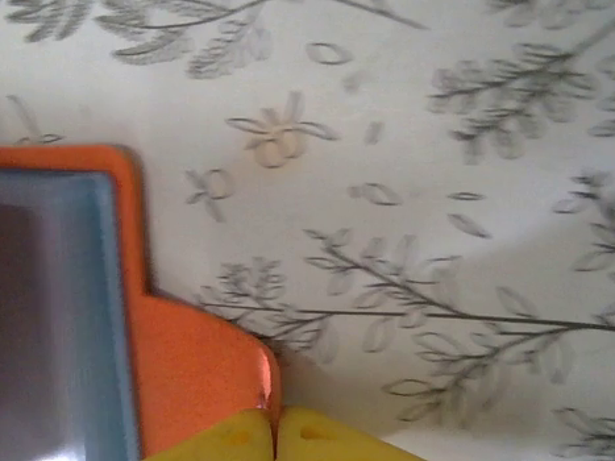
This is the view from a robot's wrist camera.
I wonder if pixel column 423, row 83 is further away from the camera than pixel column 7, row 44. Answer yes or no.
No

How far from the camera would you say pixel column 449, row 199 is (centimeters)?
About 7.9 centimeters

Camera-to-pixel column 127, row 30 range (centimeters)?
About 9.6 centimeters

